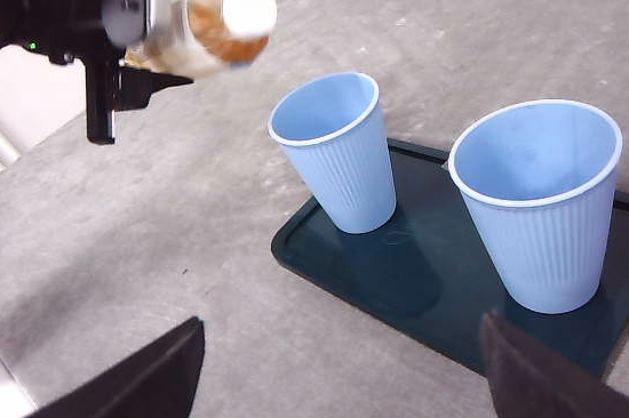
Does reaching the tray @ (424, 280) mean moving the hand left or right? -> Right.
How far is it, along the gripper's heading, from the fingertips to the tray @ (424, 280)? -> 0.211m.
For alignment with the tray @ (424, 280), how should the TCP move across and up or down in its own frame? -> Right 0.057m / down 0.104m.
